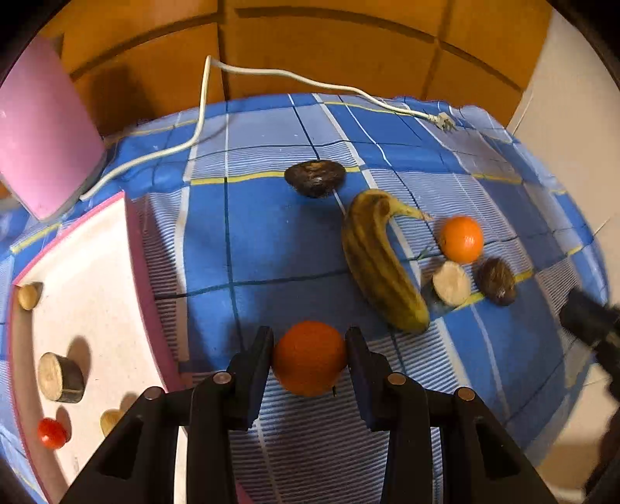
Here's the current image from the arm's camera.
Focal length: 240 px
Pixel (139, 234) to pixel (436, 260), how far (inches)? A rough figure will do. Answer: Best guess: 10 in.
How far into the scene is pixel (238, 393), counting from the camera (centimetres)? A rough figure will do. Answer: Somewhere near 7 cm.
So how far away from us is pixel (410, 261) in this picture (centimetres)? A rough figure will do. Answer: Somewhere near 18 cm.
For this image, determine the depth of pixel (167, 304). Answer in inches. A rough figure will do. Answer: Around 5 in.
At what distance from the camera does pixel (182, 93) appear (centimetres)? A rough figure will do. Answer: It's about 27 cm away.
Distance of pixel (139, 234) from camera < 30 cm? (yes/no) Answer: Yes
